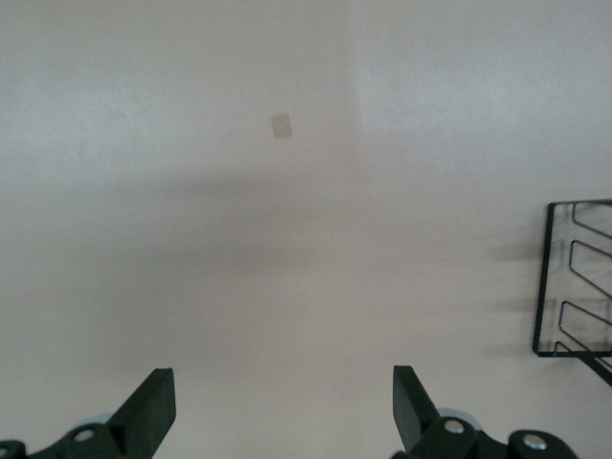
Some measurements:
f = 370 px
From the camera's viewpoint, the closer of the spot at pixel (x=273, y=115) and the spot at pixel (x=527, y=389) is the spot at pixel (x=273, y=115).
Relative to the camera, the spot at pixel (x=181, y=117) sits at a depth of 49.6 centimeters.
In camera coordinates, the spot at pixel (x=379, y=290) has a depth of 54.1 centimeters.
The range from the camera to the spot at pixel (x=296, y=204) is 51.6 centimeters.
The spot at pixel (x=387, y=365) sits 57.4 centimeters from the camera.
